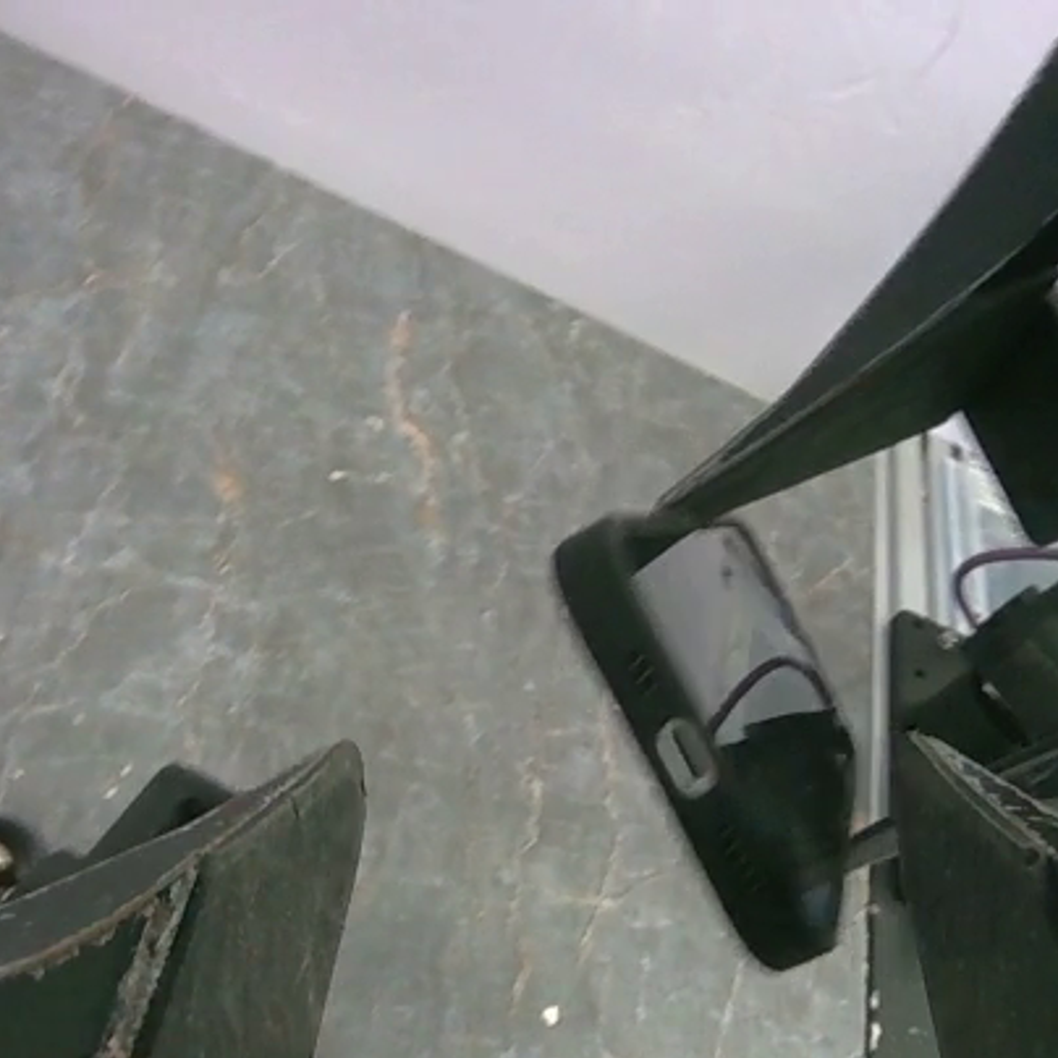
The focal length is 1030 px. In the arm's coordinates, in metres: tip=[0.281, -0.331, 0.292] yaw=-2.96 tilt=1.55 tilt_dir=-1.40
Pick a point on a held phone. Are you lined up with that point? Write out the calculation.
Held phone: at (716, 747)
Where the gripper would land if lowered straight down: (626, 760)
Offset right in the picture ≈ 0.010 m
Offset up in the picture ≈ 0.000 m
Picture right, in the arm's axes = (cos(yaw), sin(yaw)) = (cos(-2.96), sin(-2.96)) = (-0.984, -0.181)
Picture up, in the arm's axes = (-sin(yaw), cos(yaw)) = (0.181, -0.984)
Move = offset right * picture right + offset up * picture up = 0.010 * (-0.984, -0.181) + 0.000 * (0.181, -0.984) = (-0.010, -0.002) m
New position = tip + move = (0.281, -0.331) + (-0.010, -0.002) = (0.271, -0.333) m
Distance to move = sqrt((-0.010)^2 + (-0.002)^2) = 0.010 m
Lined up (within 0.02 m)? 0.010 < 0.02, so yes
